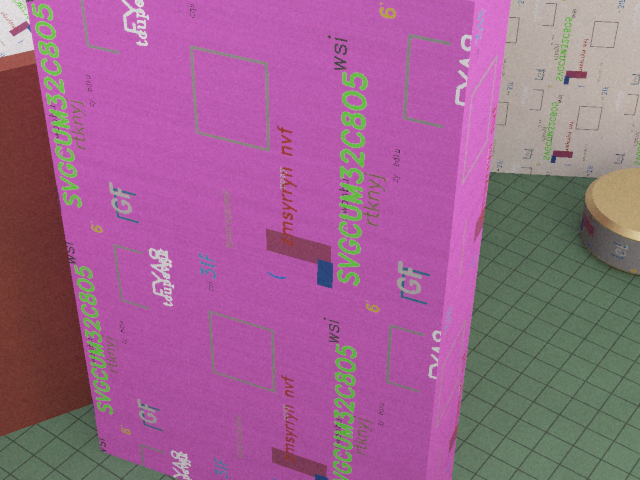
Looking from the camera, how much further away is pixel <42, 382> than pixel <454, 317>? Report lengths in inches.
Close to 5.3 inches.
Give the depth of pixel <446, 399> relative to the camera. Report lengths in inches.
Approximately 20.0 inches.
i need the depth for pixel <445, 478>
Report lengths in inches.
Estimated at 22.2 inches.
